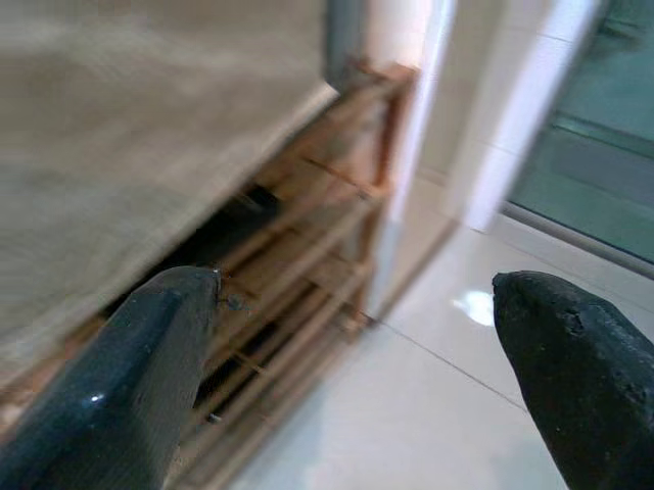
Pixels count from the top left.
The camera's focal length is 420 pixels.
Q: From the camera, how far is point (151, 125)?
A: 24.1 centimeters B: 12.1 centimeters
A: A: 24.1 centimeters
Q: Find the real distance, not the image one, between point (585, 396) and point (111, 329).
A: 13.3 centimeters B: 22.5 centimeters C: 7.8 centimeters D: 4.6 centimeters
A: C: 7.8 centimeters
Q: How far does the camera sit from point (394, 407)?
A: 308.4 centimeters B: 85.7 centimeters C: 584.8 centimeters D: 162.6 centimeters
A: B: 85.7 centimeters
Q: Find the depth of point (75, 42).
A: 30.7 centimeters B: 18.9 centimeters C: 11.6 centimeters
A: B: 18.9 centimeters
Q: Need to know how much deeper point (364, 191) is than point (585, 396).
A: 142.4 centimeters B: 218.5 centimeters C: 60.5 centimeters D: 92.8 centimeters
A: C: 60.5 centimeters
